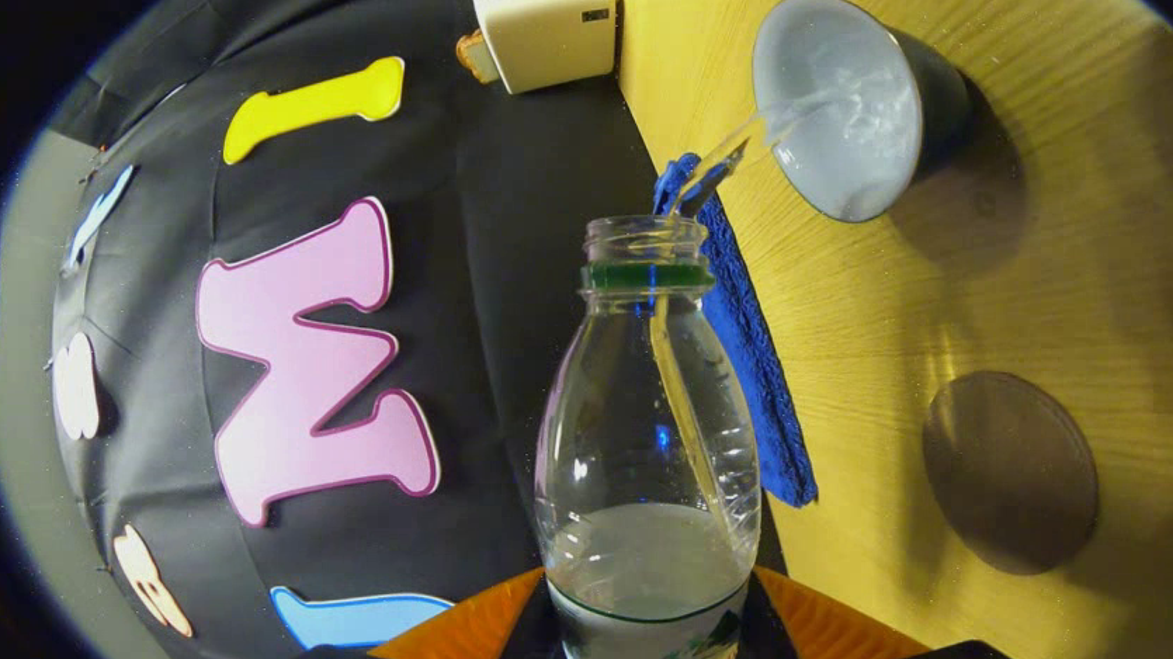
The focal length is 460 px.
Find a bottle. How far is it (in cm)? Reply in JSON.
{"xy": [645, 446], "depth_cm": 9.6}
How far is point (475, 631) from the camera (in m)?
0.092
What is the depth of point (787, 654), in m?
0.082
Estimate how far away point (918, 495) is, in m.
0.201
